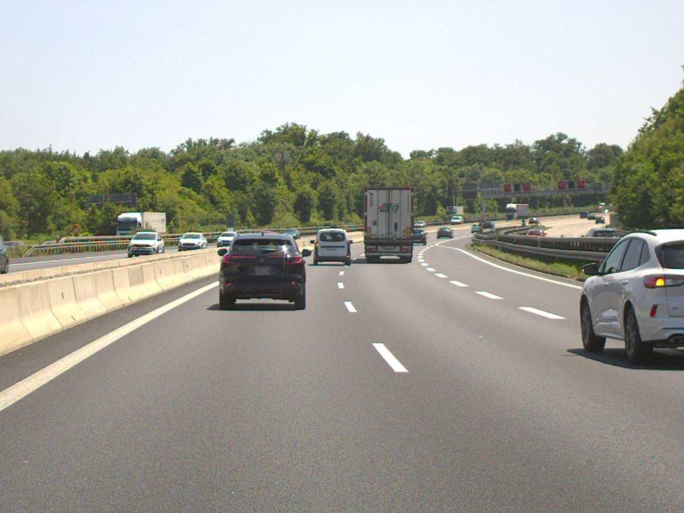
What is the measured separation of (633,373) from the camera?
2161 cm

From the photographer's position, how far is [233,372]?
833 inches

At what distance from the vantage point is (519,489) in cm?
1193

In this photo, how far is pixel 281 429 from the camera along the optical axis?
15236 millimetres

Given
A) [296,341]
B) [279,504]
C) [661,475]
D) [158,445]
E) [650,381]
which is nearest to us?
[279,504]

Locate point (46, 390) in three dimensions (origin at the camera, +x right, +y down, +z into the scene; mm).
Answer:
(-2860, 1286, 18785)

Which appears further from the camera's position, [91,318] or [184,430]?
[91,318]

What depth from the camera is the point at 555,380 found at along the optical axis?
2061cm

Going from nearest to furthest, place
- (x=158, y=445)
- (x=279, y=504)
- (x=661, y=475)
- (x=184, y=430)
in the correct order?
(x=279, y=504) → (x=661, y=475) → (x=158, y=445) → (x=184, y=430)

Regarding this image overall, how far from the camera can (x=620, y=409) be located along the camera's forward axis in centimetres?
1740

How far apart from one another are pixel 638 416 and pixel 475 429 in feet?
6.35

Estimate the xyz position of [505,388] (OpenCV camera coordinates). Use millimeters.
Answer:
(1649, 1321, 19715)

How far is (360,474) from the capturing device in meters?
12.4

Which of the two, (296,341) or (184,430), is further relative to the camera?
(296,341)

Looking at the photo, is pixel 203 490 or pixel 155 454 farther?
pixel 155 454

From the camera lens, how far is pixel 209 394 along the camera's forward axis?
18.3 m

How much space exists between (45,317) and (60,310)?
1759mm

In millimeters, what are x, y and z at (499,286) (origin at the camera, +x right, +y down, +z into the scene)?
(4457, 855, 55381)

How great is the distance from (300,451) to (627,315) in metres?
11.7

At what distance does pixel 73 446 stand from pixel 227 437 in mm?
1267

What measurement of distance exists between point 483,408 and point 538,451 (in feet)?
11.3

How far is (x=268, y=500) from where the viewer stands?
36.7 feet

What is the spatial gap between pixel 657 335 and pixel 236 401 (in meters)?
7.36
